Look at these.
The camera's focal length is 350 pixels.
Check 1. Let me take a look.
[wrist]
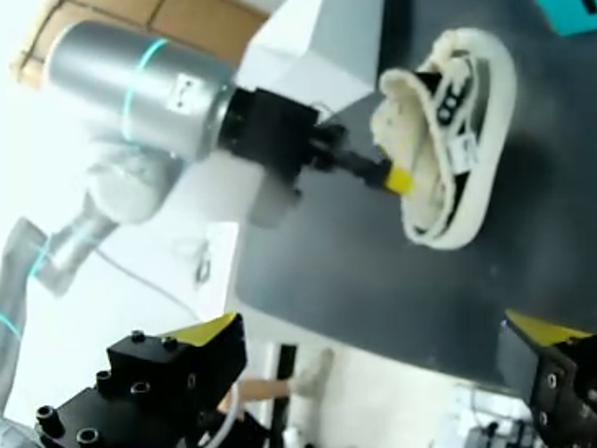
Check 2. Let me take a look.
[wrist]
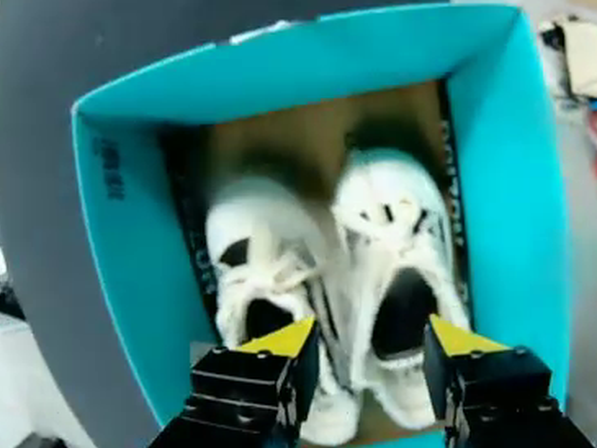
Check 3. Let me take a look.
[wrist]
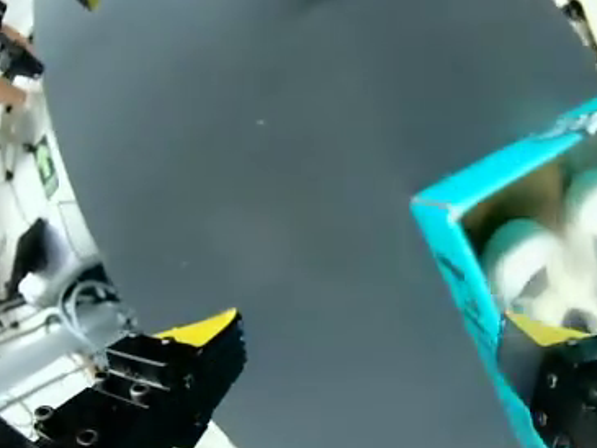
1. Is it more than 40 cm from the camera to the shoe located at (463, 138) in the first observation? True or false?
False
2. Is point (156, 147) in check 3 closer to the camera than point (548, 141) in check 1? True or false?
False
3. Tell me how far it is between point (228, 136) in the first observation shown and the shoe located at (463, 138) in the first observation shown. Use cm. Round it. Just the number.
22
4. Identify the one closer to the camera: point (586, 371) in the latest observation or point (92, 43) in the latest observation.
point (586, 371) in the latest observation
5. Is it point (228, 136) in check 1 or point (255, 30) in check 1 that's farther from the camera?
point (255, 30) in check 1
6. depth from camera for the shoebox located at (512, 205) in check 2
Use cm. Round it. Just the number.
20
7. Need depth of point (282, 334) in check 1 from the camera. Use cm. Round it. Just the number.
148
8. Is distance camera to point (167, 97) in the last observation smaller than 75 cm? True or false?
True
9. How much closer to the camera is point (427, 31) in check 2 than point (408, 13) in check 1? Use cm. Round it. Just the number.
34
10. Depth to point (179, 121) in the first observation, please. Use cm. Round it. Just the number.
26
